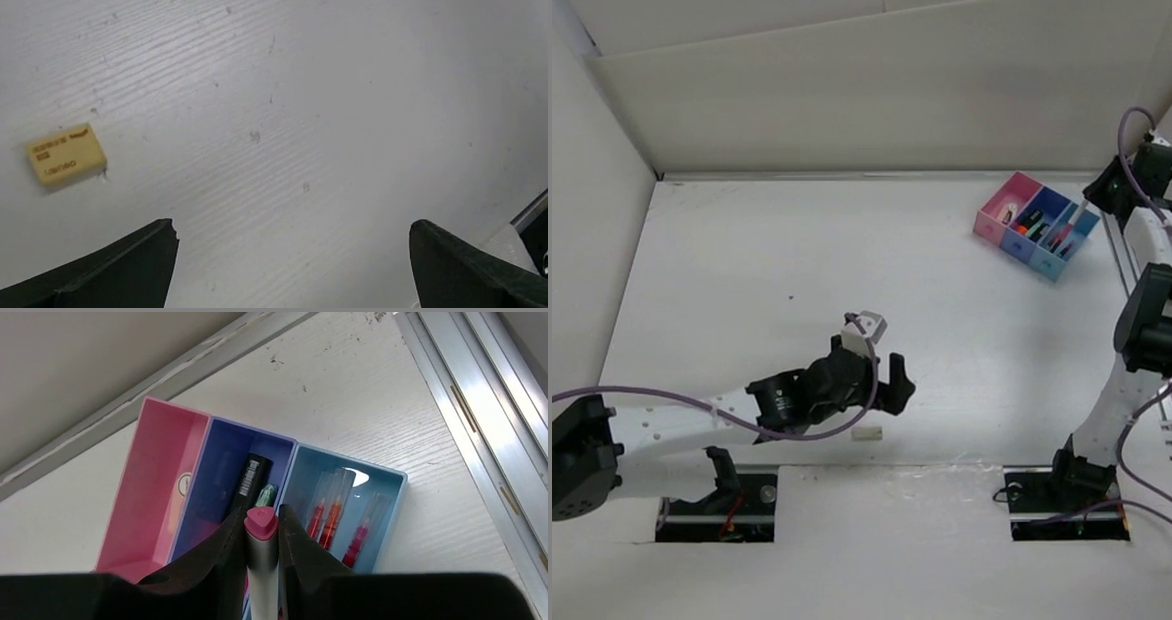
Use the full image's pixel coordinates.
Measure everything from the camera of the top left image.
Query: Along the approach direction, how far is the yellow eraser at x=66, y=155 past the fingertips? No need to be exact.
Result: 0.06 meters
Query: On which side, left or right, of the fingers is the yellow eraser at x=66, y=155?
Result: left
